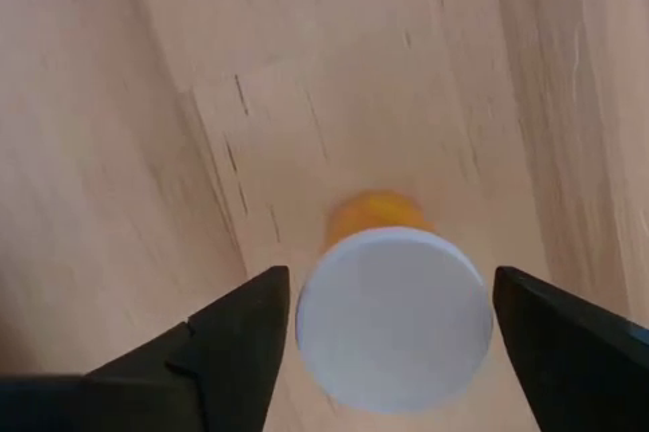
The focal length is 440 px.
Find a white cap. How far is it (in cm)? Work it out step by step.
Location: (393, 310)
Endpoints: (297, 319), (491, 319)
Apparent span = 491 − 297 = 194 px
True span ≈ 4.1 cm
Depth = focal length × true span ÷ apparent span = 440 × 4.1 ÷ 194 = 9.3 cm
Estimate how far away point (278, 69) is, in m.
0.15
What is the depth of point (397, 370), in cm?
9.5
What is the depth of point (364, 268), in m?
0.09
